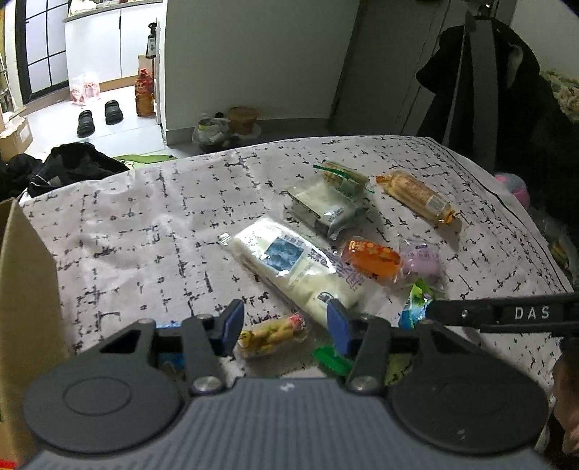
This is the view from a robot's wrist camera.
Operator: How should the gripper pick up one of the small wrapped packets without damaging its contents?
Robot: It should grasp the packet gently across its middle, applying only light pressure.
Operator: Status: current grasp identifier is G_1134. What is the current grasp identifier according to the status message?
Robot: The current grasp identifier is G_1134.
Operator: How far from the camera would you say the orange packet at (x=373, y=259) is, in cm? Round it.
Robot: 23 centimeters.
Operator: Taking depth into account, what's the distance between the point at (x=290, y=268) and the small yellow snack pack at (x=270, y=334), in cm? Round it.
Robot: 5 centimeters.
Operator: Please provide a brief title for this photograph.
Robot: Wrapped Snacks on a Speckled Table
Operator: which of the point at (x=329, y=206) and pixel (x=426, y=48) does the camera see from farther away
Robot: Pixel (x=426, y=48).
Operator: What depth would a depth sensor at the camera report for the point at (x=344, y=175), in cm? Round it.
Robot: 26 centimeters.
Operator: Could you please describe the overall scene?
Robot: Several small wrapped packets in various colours lie on a white speckled table, with dark gripper parts visible in the foreground. Beyond the table are a grey panel, dark fabric hanging at the right, and a pair of dark sandals on the floor at the left.
